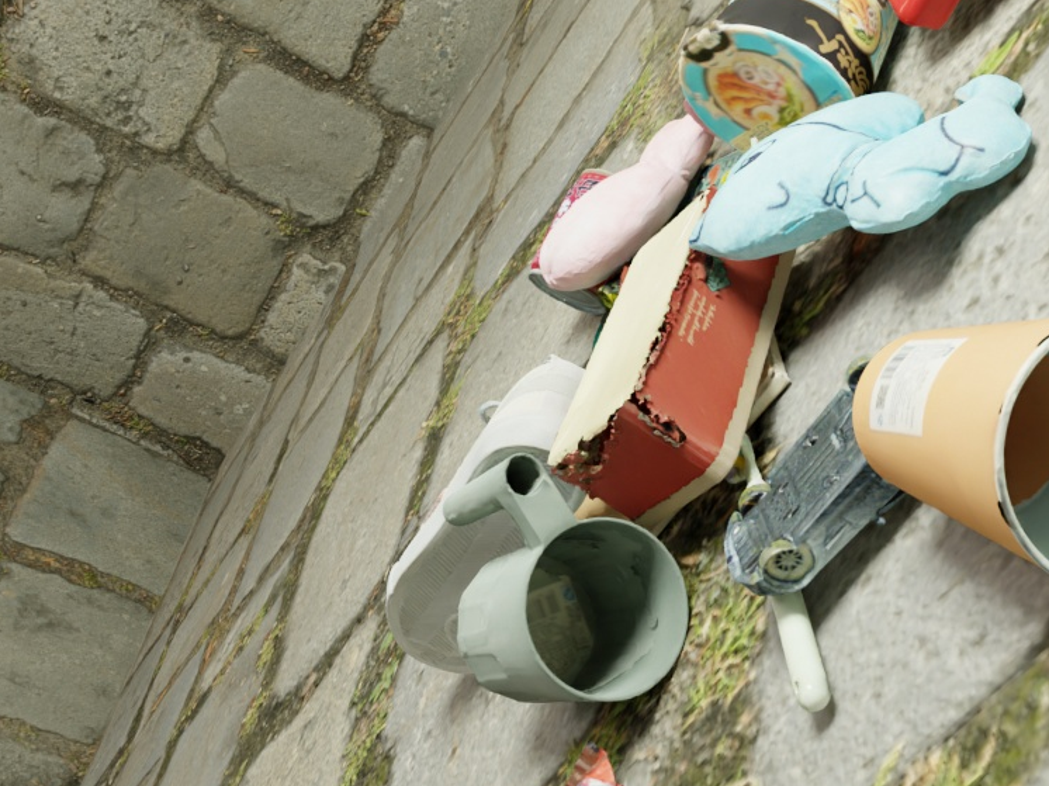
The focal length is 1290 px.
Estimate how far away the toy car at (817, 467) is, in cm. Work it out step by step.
Edges: (865, 364), (725, 534)
Physical span ~ 8.7 cm
Apparent span = sqrt((865 - 725)**2 + (534 - 364)**2) = 220 px
Depth = focal length * physical span / apparent span = 1290 * 8.7 / 220 = 51.0 cm
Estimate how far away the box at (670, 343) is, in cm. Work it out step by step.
Edges: (705, 195), (581, 489)
Physical span ~ 16.3 cm
Apparent span = sqrt((705 - 581)**2 + (489 - 195)**2) = 319 px
Depth = focal length * physical span / apparent span = 1290 * 16.3 / 319 = 65.9 cm
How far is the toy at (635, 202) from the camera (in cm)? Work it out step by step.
Edges: (546, 282), (708, 131)
Physical span ~ 15.2 cm
Apparent span = sqrt((708 - 546)**2 + (282 - 131)**2) = 221 px
Depth = focal length * physical span / apparent span = 1290 * 15.2 / 221 = 88.7 cm
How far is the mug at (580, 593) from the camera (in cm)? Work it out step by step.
Edges: (533, 455), (533, 702)
Physical span ~ 12.1 cm
Apparent span = 702 - 455 = 247 px
Depth = focal length * physical span / apparent span = 1290 * 12.1 / 247 = 63.2 cm
